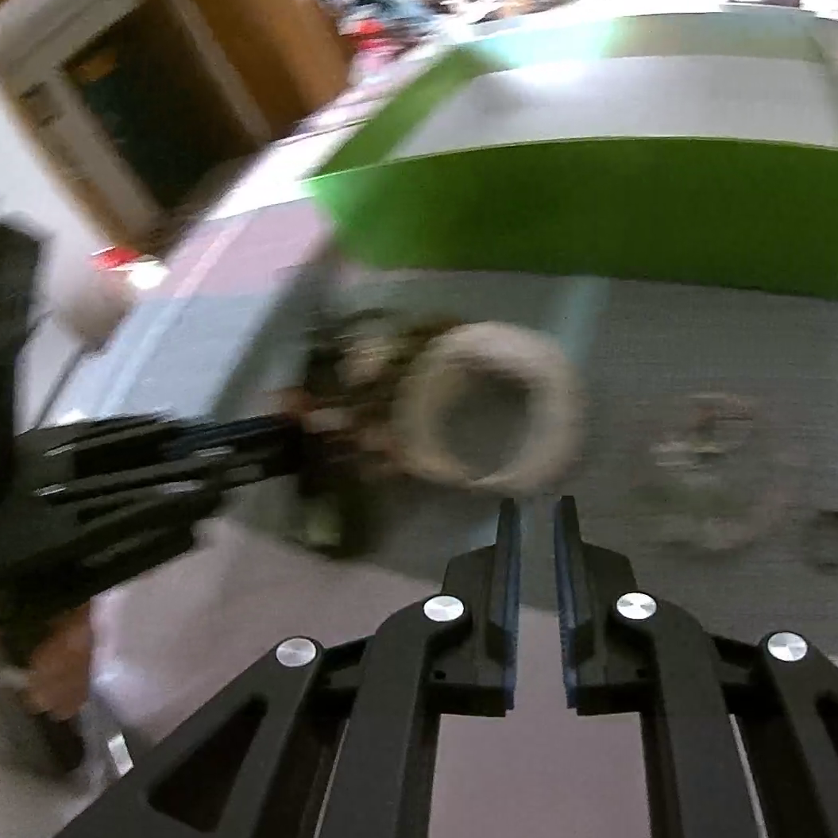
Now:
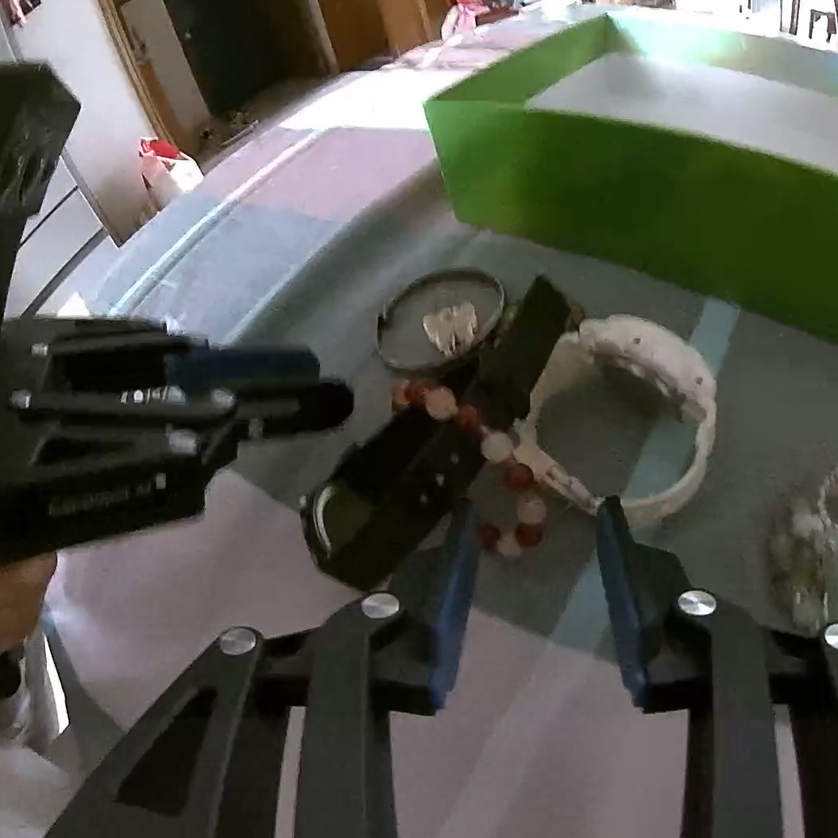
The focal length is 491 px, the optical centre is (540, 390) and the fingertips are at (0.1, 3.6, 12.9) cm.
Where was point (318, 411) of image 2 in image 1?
[288, 451]
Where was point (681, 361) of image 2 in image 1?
[532, 345]
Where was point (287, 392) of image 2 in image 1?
[259, 442]
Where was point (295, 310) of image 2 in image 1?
[249, 377]
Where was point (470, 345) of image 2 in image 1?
[370, 375]
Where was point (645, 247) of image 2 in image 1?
[528, 249]
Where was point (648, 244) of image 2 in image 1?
[530, 246]
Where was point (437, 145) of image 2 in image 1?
[331, 211]
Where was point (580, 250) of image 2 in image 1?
[473, 267]
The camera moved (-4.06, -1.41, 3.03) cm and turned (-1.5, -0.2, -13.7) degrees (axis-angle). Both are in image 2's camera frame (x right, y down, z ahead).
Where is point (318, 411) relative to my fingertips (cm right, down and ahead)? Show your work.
Match in image 1: (288, 451)
Lens distortion: too large to triangulate
Estimated depth ≈ 14.4 cm
Right of the camera ≈ -7.0 cm
Down from the camera ≈ 0.7 cm
From the fingertips = (right, down, depth) − fingertips = (-7.0, 0.7, 14.4) − (0.1, 3.6, 12.9) = (-7.1, -2.9, 1.5) cm
Would the fingertips close on that exact spot? no
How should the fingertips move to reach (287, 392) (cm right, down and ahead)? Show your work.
Match in image 1: (259, 442)
Lens distortion: too large to triangulate
Estimated depth ≈ 13.3 cm
Right of the camera ≈ -7.5 cm
Down from the camera ≈ 0.1 cm
From the fingertips = (right, down, depth) − fingertips = (-7.5, 0.1, 13.3) − (0.1, 3.6, 12.9) = (-7.6, -3.5, 0.4) cm
Would the fingertips close on that exact spot? no
